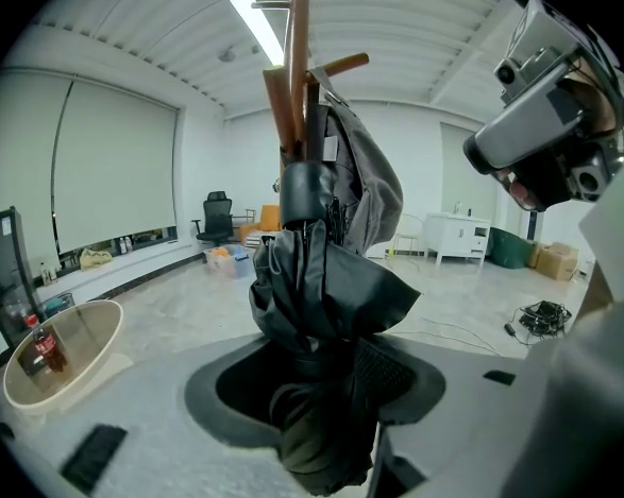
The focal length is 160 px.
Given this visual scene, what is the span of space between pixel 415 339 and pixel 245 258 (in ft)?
6.00

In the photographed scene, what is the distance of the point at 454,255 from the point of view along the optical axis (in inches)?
81.85

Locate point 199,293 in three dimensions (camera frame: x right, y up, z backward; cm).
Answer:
(-117.6, -46.0, -144.1)

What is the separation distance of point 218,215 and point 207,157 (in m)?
1.13

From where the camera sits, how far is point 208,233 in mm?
2452

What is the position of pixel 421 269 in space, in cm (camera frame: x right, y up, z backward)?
(158.5, -28.7, -203.5)

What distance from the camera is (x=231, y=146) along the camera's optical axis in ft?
8.95

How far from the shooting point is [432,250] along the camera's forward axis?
2.37 meters

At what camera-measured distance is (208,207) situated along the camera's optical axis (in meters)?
2.57

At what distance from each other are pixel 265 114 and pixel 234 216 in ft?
6.90

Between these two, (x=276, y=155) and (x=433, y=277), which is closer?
(x=433, y=277)

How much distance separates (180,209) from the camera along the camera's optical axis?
2.15 metres

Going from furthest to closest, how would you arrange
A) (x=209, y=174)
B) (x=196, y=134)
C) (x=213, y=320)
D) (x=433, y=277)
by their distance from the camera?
1. (x=209, y=174)
2. (x=196, y=134)
3. (x=433, y=277)
4. (x=213, y=320)

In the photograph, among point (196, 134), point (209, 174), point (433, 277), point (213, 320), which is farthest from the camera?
point (209, 174)

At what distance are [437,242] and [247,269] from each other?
9.430 feet

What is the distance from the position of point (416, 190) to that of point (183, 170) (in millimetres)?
3884

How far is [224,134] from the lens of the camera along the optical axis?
105.95 inches

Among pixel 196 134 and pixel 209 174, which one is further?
pixel 209 174

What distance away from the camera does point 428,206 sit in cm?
241.7

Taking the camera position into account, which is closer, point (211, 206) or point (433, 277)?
point (433, 277)

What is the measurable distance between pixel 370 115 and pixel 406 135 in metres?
0.72

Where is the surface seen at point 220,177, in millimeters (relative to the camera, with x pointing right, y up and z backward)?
(-1847, 1448, -2851)

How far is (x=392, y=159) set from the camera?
2364 mm
